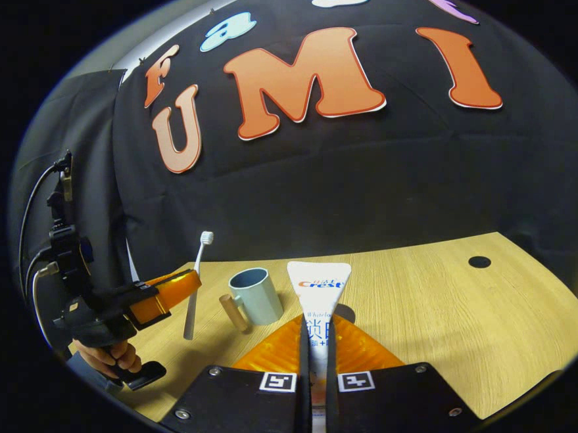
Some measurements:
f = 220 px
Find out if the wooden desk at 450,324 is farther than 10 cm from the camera Yes.
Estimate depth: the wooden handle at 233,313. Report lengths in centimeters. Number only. 27.7
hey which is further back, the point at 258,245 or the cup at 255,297 point at 258,245
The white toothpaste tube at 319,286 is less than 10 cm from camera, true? No.
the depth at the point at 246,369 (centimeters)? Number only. 6.6
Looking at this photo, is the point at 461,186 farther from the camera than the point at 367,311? Yes.
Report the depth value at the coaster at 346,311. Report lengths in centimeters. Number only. 29.4
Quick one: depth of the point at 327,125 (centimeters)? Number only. 41.4
